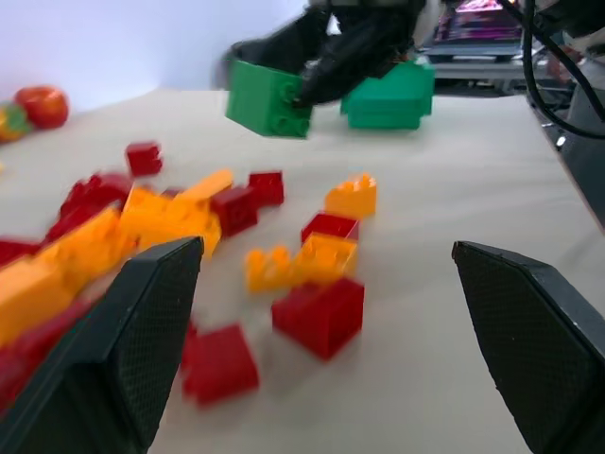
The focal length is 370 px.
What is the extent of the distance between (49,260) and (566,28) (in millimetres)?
380

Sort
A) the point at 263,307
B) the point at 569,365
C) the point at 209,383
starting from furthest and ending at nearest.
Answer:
the point at 263,307
the point at 209,383
the point at 569,365

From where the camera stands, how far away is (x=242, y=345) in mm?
179

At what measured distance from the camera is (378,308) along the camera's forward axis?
8.74 inches

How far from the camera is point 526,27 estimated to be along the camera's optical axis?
0.258m

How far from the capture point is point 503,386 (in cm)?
7.8

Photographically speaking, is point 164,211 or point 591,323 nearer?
point 591,323

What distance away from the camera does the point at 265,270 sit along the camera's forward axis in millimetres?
232

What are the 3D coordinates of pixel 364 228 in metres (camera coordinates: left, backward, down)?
(-0.049, -0.295, 0.000)

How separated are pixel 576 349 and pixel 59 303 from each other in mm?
240

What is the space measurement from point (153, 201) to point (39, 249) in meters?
0.082

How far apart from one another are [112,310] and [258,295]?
17.1 centimetres

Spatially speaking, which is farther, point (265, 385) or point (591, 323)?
point (265, 385)

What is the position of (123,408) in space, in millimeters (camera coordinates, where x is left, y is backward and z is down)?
(29, -60, 29)

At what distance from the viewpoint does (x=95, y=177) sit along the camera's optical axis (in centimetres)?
32.9

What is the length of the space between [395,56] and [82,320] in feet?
0.713

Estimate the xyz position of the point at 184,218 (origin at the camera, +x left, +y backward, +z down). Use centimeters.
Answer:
(8.1, -25.8, -0.6)

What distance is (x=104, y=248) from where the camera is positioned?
0.792 ft

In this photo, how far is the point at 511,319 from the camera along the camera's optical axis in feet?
0.246

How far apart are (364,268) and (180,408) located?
141 mm

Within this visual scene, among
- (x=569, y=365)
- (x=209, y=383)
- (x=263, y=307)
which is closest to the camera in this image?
(x=569, y=365)

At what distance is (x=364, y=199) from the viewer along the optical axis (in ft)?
0.998
